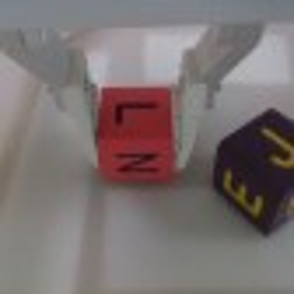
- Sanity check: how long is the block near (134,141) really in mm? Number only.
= 46
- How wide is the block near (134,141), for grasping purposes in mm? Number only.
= 33
